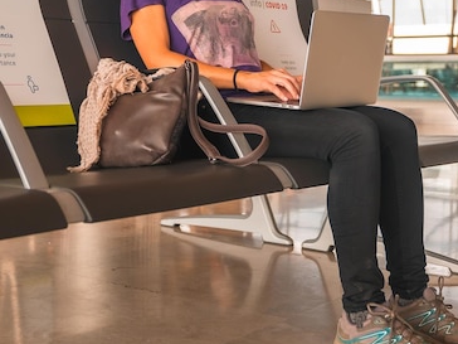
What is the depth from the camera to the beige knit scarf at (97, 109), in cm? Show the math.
Edge pixels: (129, 63), (74, 172)
Real size across the view ≈ 30.7 cm
Size in the image = √((129 − 74)² + (172 − 63)²) = 122 px
Focal length ≈ 840 px
Depth = focal length × real size ÷ size in the image = 840 × 30.7 ÷ 122 = 211.4 cm
